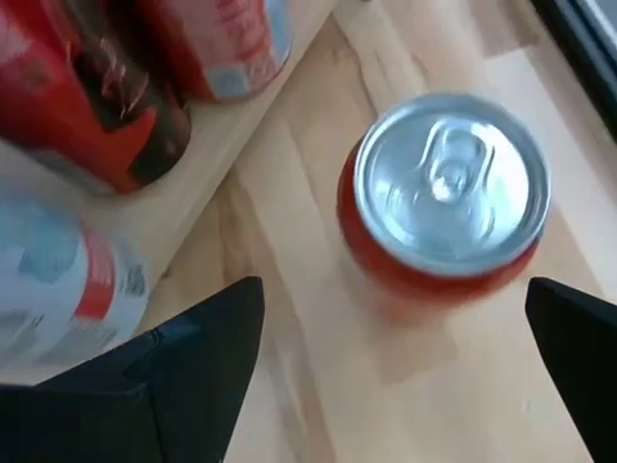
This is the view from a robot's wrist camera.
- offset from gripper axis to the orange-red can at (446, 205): Right 0.01 m; up 0.02 m.
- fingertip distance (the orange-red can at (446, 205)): 0.03 m.
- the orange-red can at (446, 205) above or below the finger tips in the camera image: Above.
